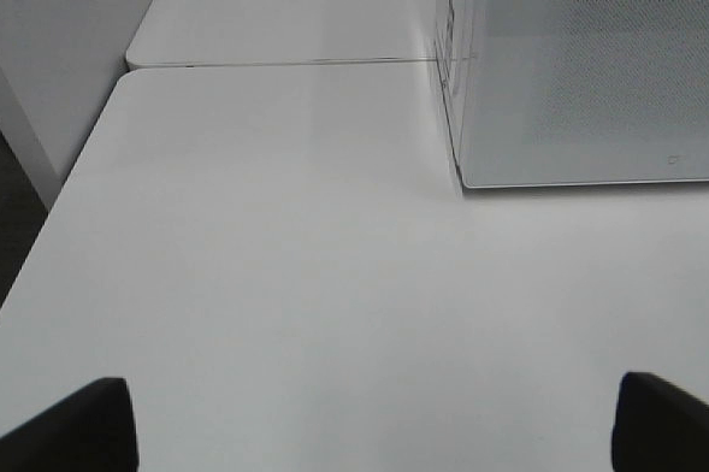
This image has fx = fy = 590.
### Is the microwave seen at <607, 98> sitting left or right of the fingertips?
Right, judging by the image.

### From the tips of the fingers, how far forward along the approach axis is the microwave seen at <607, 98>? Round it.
33 cm along the approach axis.

